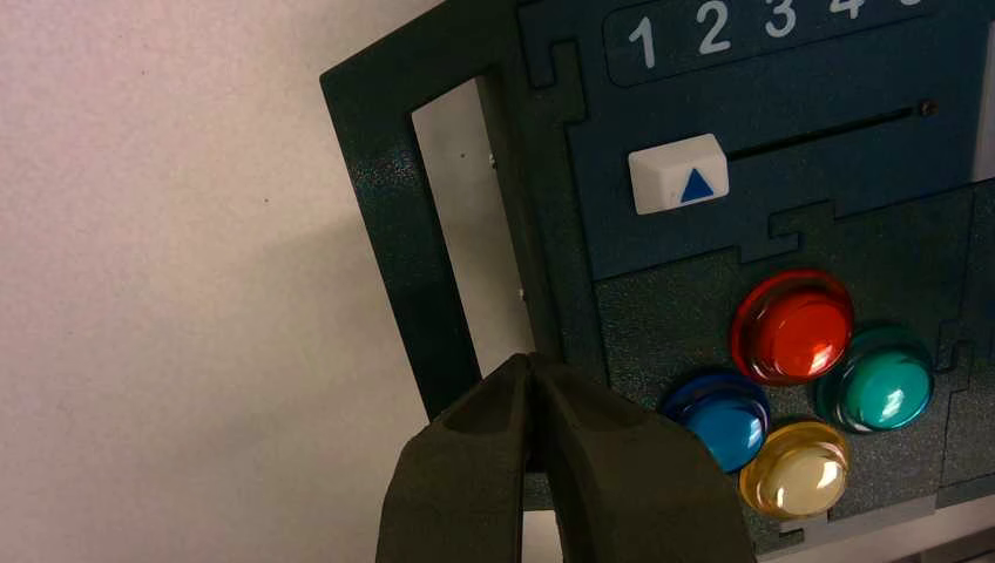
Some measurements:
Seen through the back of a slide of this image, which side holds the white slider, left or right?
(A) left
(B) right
(A)
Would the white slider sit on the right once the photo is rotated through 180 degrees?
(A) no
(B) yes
(A)
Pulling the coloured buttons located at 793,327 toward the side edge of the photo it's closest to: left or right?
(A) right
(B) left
(A)
